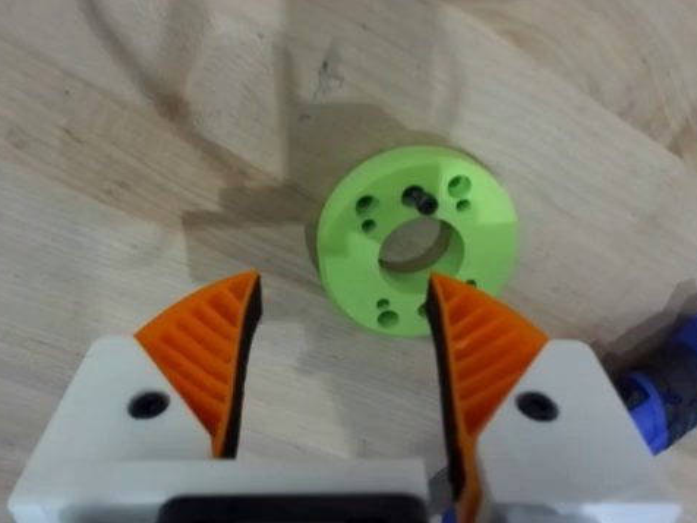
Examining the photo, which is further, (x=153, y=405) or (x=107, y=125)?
(x=107, y=125)

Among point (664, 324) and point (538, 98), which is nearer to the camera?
point (538, 98)

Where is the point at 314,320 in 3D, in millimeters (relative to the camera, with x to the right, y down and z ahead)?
(-16, 27, 250)

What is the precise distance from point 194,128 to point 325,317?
10.4 centimetres

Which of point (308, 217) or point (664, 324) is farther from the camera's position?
point (664, 324)

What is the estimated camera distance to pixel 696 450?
1.138 ft

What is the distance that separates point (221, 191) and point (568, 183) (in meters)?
0.144

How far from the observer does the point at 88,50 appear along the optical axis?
177mm

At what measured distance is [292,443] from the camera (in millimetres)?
298

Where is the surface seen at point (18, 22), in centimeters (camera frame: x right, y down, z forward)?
(-10.8, -7.8, 16.9)

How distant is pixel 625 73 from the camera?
0.678 feet

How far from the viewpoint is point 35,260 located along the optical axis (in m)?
0.215

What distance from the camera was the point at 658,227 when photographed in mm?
248

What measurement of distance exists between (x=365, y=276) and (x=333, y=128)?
0.202 ft

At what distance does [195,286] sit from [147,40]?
101 millimetres

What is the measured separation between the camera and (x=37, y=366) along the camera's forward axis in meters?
0.245

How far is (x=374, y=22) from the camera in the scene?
0.185 meters

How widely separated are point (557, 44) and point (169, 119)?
0.144m

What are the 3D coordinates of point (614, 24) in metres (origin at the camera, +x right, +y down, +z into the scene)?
(0.096, -0.086, 0.196)

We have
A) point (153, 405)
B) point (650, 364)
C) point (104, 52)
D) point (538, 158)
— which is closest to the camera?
point (153, 405)

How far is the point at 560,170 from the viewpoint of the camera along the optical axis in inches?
8.85

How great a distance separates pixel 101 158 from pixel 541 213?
7.09 inches

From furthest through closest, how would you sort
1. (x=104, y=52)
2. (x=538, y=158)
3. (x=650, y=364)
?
(x=650, y=364)
(x=538, y=158)
(x=104, y=52)
